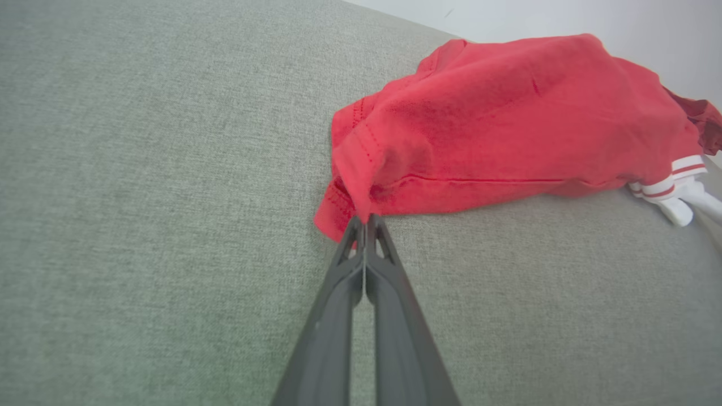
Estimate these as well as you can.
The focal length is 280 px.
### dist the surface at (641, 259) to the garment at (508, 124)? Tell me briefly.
The surface at (641, 259) and the garment at (508, 124) are 0.146 metres apart.

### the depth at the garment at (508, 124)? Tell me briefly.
From the viewpoint of this photo, the garment at (508, 124) is 0.160 metres away.

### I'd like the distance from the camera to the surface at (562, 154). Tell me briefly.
The distance from the camera to the surface at (562, 154) is 0.167 metres.

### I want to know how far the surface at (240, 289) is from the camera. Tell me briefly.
Looking through the camera, the surface at (240, 289) is about 0.111 metres away.

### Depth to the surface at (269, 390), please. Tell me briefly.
Looking through the camera, the surface at (269, 390) is about 0.097 metres away.

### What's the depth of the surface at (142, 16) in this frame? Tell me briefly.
The surface at (142, 16) appears at a camera distance of 0.189 metres.

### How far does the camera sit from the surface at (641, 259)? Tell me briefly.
Looking through the camera, the surface at (641, 259) is about 0.184 metres away.

